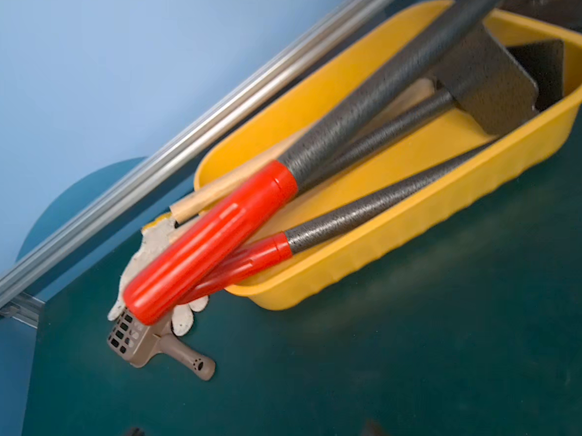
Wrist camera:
Fingertips to the yellow box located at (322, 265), what's the distance? Give it in millimetres. Digits only.
203
Fingertips to the speckled grey shaft located at (316, 147), what's the distance? Give it in millimetres. Digits only.
143
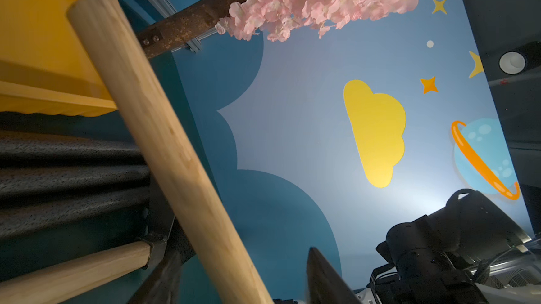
Fingertips to the handle located at (97, 17), what's the distance? Give it in millimetres. Digits only.
120
